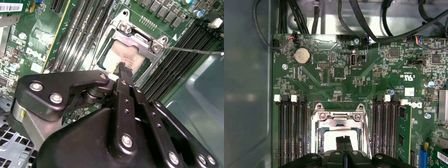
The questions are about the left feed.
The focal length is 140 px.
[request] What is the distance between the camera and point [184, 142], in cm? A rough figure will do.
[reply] roughly 9cm
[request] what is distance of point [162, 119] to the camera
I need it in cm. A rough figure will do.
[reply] roughly 11cm
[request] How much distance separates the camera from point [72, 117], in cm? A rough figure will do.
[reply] roughly 22cm
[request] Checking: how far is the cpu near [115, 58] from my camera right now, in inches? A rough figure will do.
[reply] roughly 7in
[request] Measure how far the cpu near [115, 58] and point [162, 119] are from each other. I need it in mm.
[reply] roughly 92mm
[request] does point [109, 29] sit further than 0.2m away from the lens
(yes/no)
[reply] no
